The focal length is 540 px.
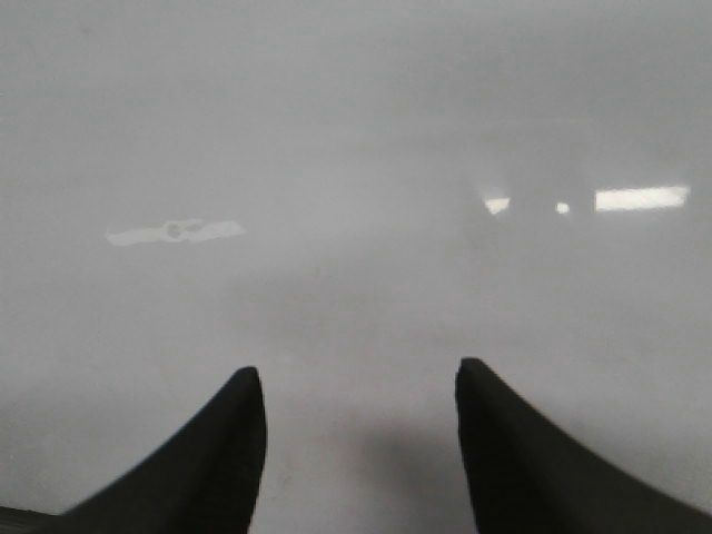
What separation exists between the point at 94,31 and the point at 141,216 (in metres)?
0.070

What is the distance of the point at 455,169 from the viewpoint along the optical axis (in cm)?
16.9

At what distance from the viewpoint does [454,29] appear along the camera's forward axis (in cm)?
16.1

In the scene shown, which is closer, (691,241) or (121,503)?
(121,503)

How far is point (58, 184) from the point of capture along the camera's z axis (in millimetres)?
224

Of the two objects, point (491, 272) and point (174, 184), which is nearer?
point (491, 272)

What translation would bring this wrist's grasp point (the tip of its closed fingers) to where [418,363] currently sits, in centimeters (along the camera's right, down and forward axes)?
(1.9, 0.5, 6.8)

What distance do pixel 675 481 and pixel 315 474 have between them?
121 millimetres

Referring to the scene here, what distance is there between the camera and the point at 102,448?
0.245 m

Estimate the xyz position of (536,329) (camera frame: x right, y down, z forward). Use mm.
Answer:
(55, 23, 170)

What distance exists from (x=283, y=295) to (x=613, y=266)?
0.110 meters

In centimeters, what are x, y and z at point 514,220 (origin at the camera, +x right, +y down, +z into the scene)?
(4.7, -1.1, 16.6)

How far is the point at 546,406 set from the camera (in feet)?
0.569

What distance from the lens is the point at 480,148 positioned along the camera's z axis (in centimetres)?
16.5

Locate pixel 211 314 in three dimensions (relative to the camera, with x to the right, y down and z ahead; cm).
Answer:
(-5.7, 2.3, 21.1)

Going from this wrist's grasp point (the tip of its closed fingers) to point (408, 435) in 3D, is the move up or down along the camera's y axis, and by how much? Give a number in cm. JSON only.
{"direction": "down", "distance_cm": 3.2}

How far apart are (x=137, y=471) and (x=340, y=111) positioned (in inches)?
5.10

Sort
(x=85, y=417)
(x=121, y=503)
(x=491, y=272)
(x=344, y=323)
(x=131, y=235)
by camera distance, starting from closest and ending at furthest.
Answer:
(x=121, y=503), (x=491, y=272), (x=344, y=323), (x=131, y=235), (x=85, y=417)

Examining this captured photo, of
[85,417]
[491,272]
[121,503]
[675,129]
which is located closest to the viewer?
[121,503]

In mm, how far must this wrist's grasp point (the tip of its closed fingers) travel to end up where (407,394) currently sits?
75

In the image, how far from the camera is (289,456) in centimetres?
21.1

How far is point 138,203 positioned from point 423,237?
11.4 cm

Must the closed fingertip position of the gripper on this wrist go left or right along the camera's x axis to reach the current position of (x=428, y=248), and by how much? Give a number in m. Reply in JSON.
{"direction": "right", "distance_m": 0.022}

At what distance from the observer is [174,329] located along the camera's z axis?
21.9 cm

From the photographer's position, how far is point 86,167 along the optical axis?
218mm

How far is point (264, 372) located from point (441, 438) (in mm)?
70

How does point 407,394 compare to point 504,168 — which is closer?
point 504,168
